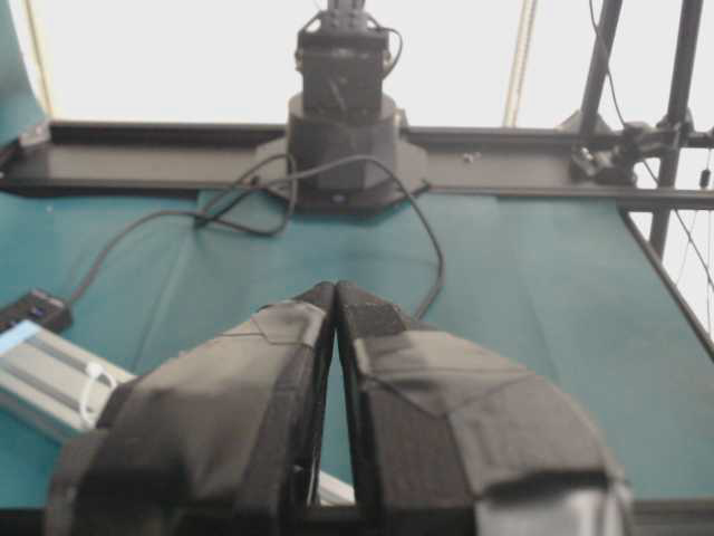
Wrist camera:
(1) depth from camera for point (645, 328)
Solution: 613 mm
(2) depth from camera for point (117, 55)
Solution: 1370 mm
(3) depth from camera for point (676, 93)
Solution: 818 mm
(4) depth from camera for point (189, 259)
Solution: 687 mm
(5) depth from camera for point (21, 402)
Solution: 505 mm
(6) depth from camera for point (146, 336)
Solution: 591 mm
